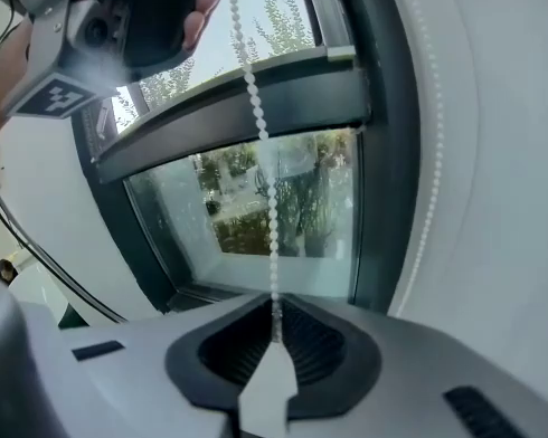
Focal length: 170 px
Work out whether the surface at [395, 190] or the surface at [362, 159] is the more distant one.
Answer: the surface at [362, 159]
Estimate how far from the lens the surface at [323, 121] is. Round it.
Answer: ~0.19m
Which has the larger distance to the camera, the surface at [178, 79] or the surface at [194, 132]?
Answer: the surface at [178, 79]
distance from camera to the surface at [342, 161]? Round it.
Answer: ~0.31m
